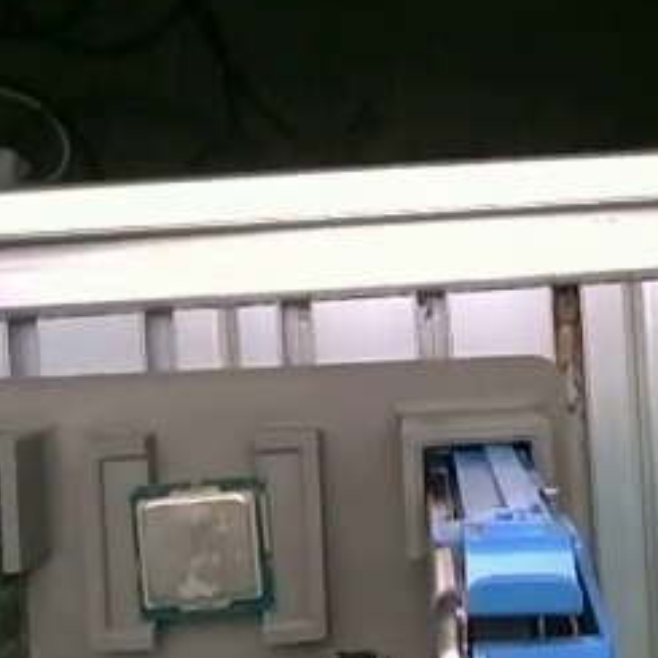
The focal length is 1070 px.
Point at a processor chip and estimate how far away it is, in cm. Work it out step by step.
Pixel: (197, 530)
Edges: (196, 484), (207, 612)
Apparent size = sqrt((207 - 196)^2 + (612 - 484)^2) = 128 px
Physical size ≈ 3.6 cm
Distance from the camera = focal length * physical size / apparent size = 1070 * 3.6 / 128 = 30.1 cm
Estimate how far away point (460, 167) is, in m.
0.31
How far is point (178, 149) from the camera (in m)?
1.12
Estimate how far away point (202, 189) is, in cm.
30.9
